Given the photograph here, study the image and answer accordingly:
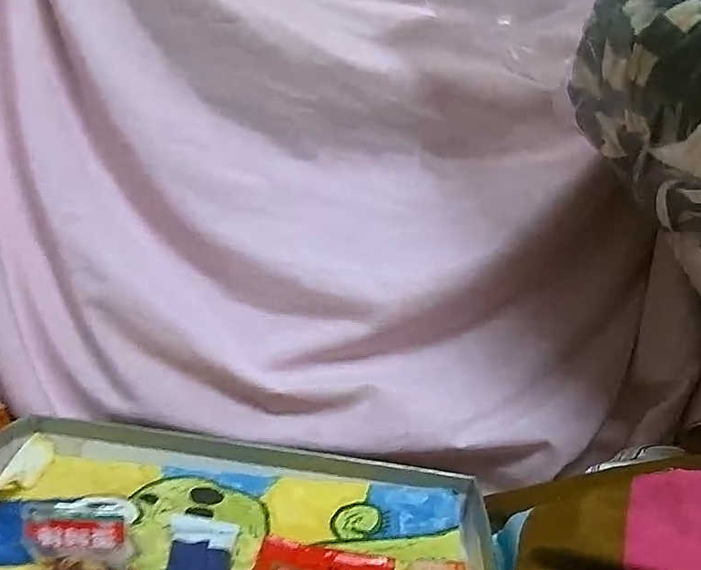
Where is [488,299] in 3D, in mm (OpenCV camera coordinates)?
(112, 10, 543)

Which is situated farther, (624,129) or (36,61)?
(36,61)

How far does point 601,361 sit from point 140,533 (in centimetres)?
38.8

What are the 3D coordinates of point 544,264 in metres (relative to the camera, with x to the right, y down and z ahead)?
(0.162, -0.021, 0.554)

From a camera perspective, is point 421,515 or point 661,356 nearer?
point 421,515

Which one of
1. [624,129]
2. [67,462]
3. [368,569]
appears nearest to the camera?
[368,569]

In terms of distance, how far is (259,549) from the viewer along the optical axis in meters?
0.361

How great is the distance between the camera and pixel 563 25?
1.692ft

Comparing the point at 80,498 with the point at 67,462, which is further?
the point at 67,462

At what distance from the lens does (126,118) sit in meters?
0.546

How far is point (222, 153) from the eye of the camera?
0.553 meters

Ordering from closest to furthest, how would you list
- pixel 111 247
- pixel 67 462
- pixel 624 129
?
pixel 624 129 → pixel 67 462 → pixel 111 247

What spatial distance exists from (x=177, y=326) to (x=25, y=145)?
0.732 ft

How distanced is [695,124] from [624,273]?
0.799 feet

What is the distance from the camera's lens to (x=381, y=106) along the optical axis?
563 millimetres

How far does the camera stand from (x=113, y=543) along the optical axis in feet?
1.145

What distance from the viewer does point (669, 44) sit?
338mm

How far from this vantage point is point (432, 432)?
1.606 feet

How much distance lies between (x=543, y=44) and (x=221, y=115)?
280mm

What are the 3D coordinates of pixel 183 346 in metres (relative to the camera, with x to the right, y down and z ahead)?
(-0.126, 0.044, 0.501)

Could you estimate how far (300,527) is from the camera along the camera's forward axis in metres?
0.422

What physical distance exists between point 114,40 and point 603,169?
17.20 inches

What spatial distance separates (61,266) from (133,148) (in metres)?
0.114
